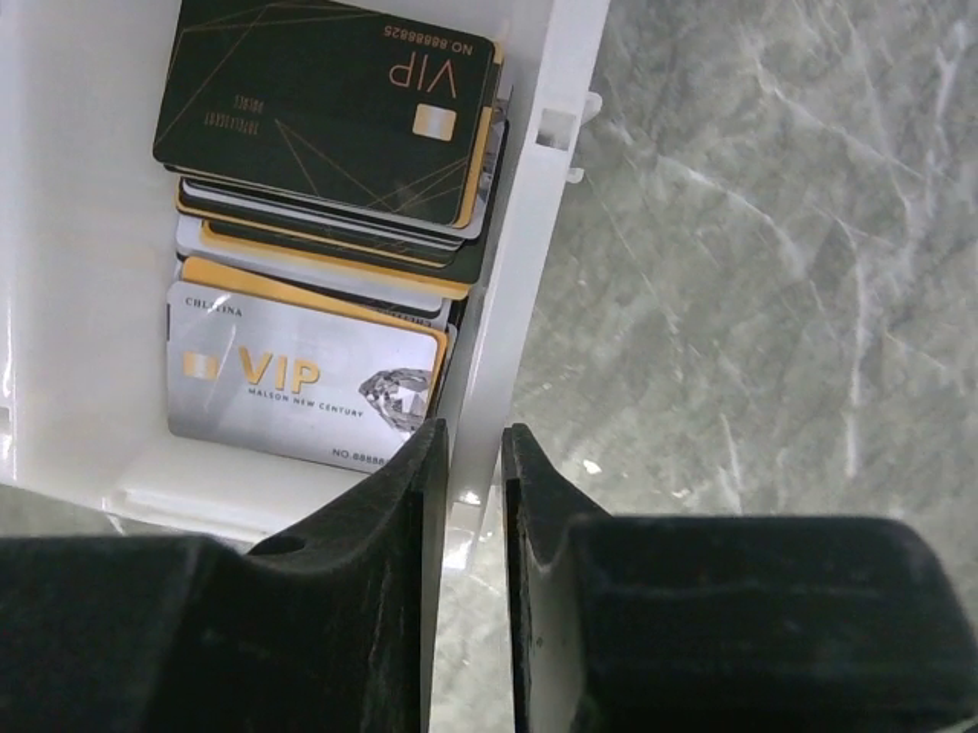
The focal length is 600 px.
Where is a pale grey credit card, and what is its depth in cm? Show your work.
Position in the image: (266, 374)
Opposite edges: (166, 355), (427, 409)
Size in pixels = sqrt((427 - 166)^2 + (409 - 355)^2) = 267 px
Actual size ≈ 8.5 cm
Depth = focal length * actual size / size in pixels = 600 * 8.5 / 267 = 19.1 cm
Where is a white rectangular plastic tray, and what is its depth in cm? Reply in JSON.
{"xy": [86, 197], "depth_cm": 15.8}
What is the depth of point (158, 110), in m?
0.17
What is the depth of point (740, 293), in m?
0.21
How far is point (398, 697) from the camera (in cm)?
7.5
